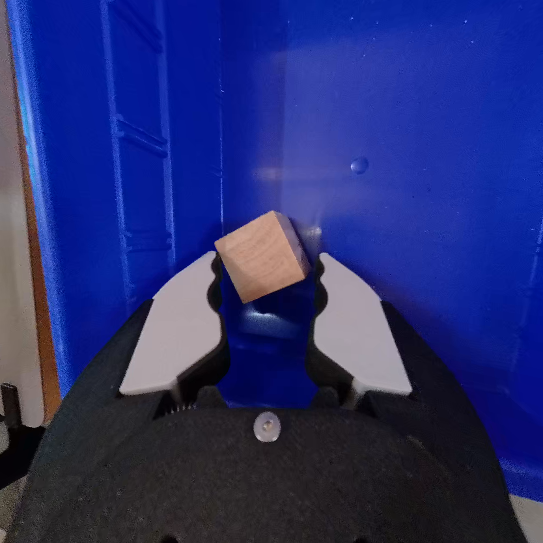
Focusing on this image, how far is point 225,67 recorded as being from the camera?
149 millimetres

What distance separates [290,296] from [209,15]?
179 millimetres

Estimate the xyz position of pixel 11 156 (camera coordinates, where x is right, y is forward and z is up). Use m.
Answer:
(-0.201, 0.176, 0.089)

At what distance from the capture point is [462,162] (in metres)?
0.123

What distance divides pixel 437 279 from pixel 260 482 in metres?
0.140

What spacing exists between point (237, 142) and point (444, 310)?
0.550ft

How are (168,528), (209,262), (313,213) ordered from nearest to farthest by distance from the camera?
(168,528), (209,262), (313,213)

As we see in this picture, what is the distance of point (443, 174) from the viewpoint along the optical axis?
126mm

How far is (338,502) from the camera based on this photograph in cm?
4.0

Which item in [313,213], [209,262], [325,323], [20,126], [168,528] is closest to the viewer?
[168,528]

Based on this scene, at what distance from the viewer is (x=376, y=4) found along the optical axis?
123 millimetres

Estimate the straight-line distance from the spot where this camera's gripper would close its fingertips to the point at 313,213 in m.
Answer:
0.041

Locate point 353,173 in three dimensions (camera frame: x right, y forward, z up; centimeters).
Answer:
(5.0, 13.8, 5.9)

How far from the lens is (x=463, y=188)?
12.4 centimetres

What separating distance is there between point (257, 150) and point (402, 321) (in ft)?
0.436

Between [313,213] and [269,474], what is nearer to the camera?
[269,474]

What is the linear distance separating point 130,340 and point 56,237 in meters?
0.044

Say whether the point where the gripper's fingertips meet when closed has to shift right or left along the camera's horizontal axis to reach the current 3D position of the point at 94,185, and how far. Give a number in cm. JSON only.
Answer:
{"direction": "left", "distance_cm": 6.6}

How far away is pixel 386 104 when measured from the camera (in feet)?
0.423

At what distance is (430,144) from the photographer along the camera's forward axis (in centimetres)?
12.6

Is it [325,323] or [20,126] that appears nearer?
[325,323]

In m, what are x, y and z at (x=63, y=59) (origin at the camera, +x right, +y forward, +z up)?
(-0.069, 0.075, 0.070)

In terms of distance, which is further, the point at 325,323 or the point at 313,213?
the point at 313,213

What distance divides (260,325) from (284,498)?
0.129 metres

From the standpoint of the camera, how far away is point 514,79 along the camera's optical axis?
0.113m

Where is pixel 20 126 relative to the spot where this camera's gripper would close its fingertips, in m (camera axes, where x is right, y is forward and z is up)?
(-0.187, 0.027, 0.100)

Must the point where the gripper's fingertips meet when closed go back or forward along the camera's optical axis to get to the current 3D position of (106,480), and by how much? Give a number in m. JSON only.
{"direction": "back", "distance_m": 0.102}
